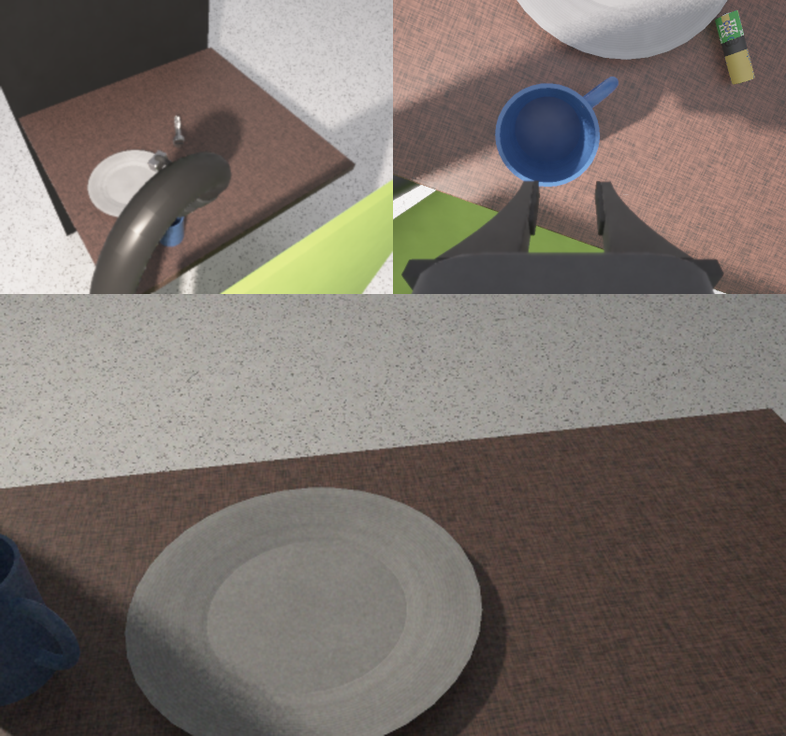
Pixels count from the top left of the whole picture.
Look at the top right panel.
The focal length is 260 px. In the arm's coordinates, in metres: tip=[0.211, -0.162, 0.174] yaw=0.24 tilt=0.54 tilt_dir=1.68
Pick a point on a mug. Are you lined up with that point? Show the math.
Mug: at (550, 132)
Spot straight below the gripper: (556, 150)
Error right in the image ≈ -0.007 m
Error up in the image ≈ 0.019 m
Image right, in the arm's axes = (cos(yaw), sin(yaw)) = (cos(0.24), sin(0.24)) = (0.971, 0.238)
Image up, in the arm's axes = (-sin(yaw), cos(yaw)) = (-0.238, 0.971)
Move = error right × image right + error up × image up = -0.007 × (0.971, 0.238) + 0.019 × (-0.238, 0.971) = (-0.011, 0.017) m
Goal = tip + move = (0.211, -0.162) + (-0.011, 0.017) = (0.200, -0.145) m
Length of the move = √((-0.011)² + 0.017²) = 0.02025 m
Lined up (within 0.02 m)? 0.02025 ≥ 0.02, so no
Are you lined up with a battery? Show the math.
Battery: at (735, 47)
Spot straight below the gripper: (556, 150)
Error right in the image ≈ 0.177 m
Error up in the image ≈ 0.107 m
Image right, in the arm's axes = (cos(yaw), sin(yaw)) = (cos(0.24), sin(0.24)) = (0.971, 0.238)
Image up, in the arm's axes = (-sin(yaw), cos(yaw)) = (-0.238, 0.971)
Move = error right × image right + error up × image up = 0.177 × (0.971, 0.238) + 0.107 × (-0.238, 0.971) = (0.146, 0.146) m
Goal = tip + move = (0.211, -0.162) + (0.146, 0.146) = (0.357, -0.016) m
Length of the move = √(0.146² + 0.146²) = 0.206 m
Lined up (within 0.02 m)? 0.206 ≥ 0.02, so no
